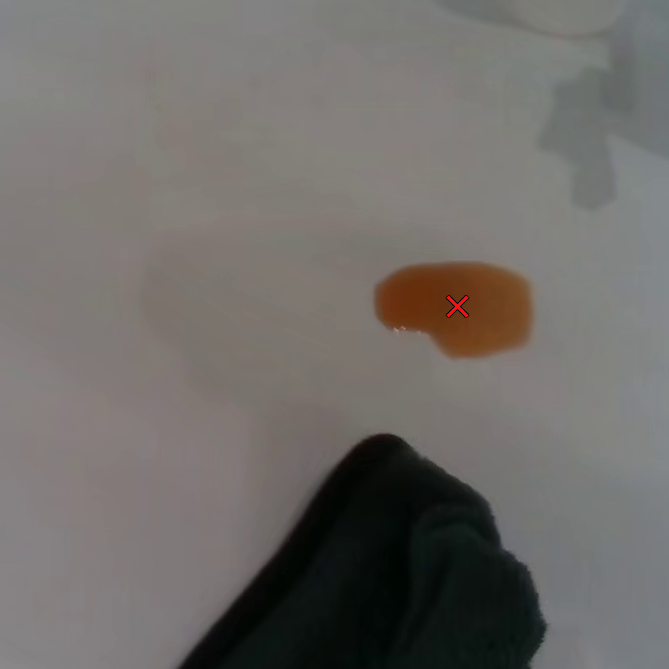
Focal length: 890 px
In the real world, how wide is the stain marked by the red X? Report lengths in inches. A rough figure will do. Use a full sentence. The real width of the stain marked by the red X is roughly 2 inches.
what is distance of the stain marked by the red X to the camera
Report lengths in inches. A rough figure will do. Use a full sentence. The camera sees the stain marked by the red X at a depth of 11 inches.
